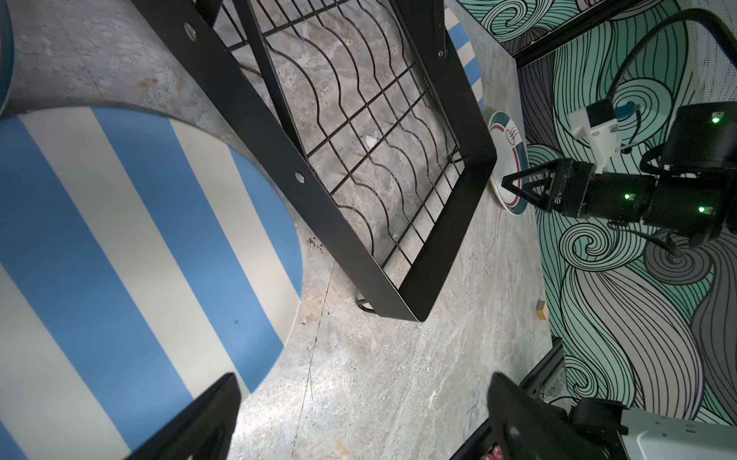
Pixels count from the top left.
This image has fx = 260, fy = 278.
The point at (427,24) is 5cm above the table.
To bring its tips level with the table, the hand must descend 14cm.
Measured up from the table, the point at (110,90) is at 0cm.
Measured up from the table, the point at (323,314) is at 0cm.
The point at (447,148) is 2cm above the table.
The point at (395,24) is 2cm above the table.
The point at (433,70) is 4cm above the table.
